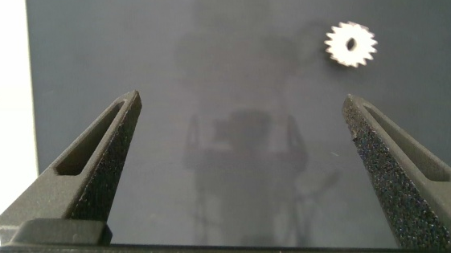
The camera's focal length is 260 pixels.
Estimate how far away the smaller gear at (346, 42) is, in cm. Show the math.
True size ≈ 4.6 cm
Edge pixels: (327, 35), (372, 52)
Size in pixels = √((372 − 327)² + (52 − 35)²) = 48 px
Distance from the camera = focal length × true size / size in pixels = 260 × 4.6 / 48 = 24.9 cm
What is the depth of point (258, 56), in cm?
28.7
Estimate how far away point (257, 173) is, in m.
0.287
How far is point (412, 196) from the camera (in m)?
0.077
